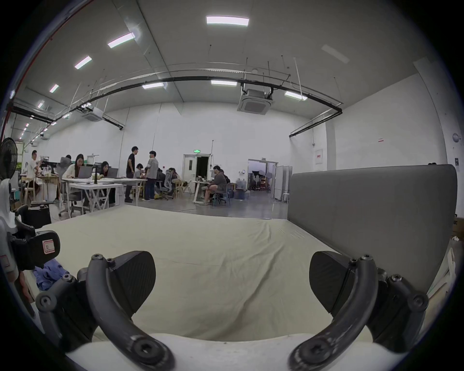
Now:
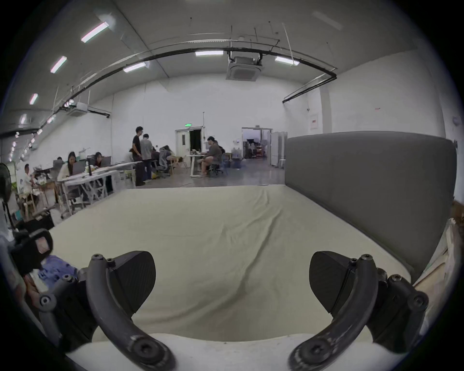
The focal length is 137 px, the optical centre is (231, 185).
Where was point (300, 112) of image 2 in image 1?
[305, 148]
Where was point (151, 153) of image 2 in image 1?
[157, 174]
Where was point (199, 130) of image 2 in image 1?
[206, 158]
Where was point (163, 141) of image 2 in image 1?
[170, 163]
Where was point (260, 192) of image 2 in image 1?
[263, 226]
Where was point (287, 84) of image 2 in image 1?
[294, 119]
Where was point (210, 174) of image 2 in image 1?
[213, 203]
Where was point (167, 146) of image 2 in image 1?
[173, 169]
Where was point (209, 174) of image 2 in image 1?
[212, 203]
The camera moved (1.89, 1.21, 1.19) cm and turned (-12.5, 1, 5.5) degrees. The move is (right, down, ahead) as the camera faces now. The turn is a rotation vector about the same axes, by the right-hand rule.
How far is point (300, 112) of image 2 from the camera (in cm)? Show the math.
In image 1: (305, 148)
Lens distortion: too large to triangulate
Depth by eye ≈ 685.6 cm
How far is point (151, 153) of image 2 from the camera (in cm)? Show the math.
In image 1: (157, 174)
Lens distortion: too large to triangulate
Depth by eye ≈ 415.8 cm
